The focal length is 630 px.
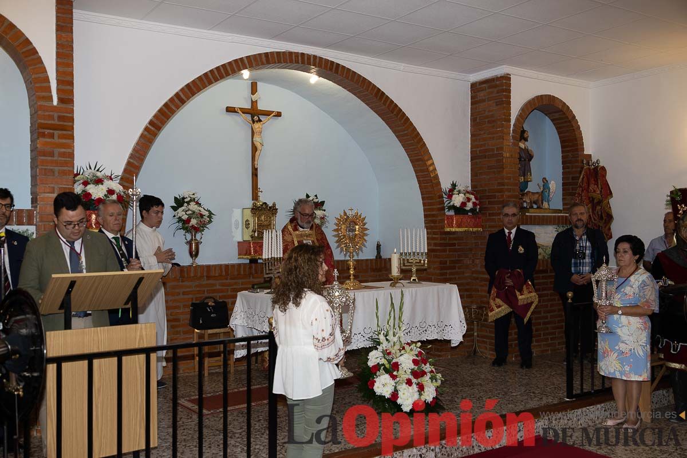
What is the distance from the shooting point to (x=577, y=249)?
25.7 ft

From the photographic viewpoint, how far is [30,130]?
19.9 feet

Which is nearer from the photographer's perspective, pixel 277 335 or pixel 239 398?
pixel 277 335

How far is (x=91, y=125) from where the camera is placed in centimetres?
646

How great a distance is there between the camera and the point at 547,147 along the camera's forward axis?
10453mm

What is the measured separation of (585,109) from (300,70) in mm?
4664

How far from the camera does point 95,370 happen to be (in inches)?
157

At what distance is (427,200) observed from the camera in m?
9.00

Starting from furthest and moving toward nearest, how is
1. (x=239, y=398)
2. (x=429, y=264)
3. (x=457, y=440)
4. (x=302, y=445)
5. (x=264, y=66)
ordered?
(x=429, y=264), (x=264, y=66), (x=239, y=398), (x=457, y=440), (x=302, y=445)

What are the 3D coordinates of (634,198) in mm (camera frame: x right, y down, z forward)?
(4271, -442, 9289)

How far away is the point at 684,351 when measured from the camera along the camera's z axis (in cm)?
582

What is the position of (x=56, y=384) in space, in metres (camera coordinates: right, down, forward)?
(-1.44, 0.78, 3.18)

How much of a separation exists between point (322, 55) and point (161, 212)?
115 inches

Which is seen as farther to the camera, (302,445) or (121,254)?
(121,254)

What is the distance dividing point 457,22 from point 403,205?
11.3 feet

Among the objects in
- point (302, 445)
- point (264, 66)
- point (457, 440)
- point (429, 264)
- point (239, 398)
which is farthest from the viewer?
point (429, 264)

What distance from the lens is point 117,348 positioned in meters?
4.06

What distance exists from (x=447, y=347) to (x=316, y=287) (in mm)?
5146

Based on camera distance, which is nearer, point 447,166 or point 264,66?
point 264,66

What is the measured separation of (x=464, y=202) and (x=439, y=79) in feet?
6.05

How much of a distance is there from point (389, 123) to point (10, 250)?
5.39 metres

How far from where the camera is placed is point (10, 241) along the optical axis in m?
4.84

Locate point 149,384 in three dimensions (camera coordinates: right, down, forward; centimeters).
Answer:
(-105, 84, 343)
